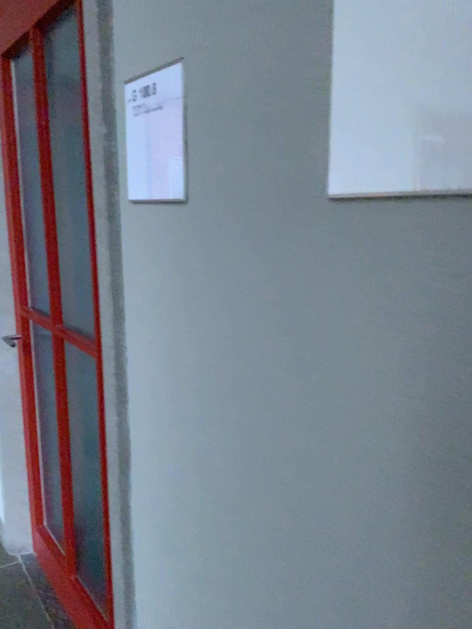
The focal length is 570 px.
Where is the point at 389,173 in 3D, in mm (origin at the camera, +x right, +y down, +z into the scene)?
(153, -141, 568)

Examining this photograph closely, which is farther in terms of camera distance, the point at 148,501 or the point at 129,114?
the point at 148,501

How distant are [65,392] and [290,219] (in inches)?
56.6

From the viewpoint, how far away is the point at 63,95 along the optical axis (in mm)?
2407

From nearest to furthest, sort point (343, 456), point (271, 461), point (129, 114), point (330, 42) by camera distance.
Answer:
point (330, 42)
point (343, 456)
point (271, 461)
point (129, 114)

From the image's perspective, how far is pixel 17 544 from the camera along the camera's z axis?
2.51m

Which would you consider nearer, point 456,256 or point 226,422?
point 456,256

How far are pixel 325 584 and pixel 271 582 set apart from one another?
0.13 meters

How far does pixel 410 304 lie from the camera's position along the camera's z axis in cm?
57

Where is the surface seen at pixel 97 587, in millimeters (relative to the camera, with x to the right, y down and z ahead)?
(-410, 811, 1678)

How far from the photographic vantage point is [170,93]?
91 centimetres

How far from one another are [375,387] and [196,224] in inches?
16.3

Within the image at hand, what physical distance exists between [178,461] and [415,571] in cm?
53

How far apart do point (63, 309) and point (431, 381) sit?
167 centimetres

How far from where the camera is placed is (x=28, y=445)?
227 centimetres

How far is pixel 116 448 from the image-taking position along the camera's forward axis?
122cm

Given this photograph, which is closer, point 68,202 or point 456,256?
point 456,256

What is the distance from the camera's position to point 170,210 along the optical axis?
0.97 metres

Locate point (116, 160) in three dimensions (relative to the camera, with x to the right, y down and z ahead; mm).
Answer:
(-231, -299, 1094)

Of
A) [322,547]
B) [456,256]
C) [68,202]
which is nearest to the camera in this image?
[456,256]

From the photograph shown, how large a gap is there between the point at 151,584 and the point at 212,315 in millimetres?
656

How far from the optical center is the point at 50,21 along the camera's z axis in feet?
5.47

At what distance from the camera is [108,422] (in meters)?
1.22
